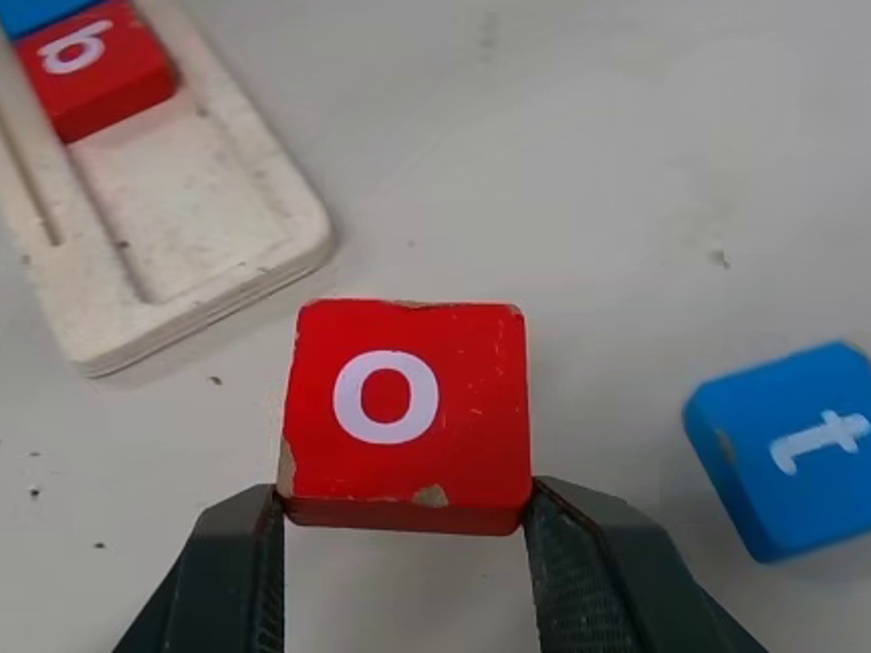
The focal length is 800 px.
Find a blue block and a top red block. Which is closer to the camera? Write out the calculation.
Blue block: at (813, 458), depth ≈ 13.2 cm
Top red block: at (406, 416), depth ≈ 10.0 cm
Comparison: 10.0 < 13.2
Closer: top red block
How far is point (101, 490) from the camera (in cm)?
16.3
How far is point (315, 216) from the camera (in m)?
0.177
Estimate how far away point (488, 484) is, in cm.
9.5
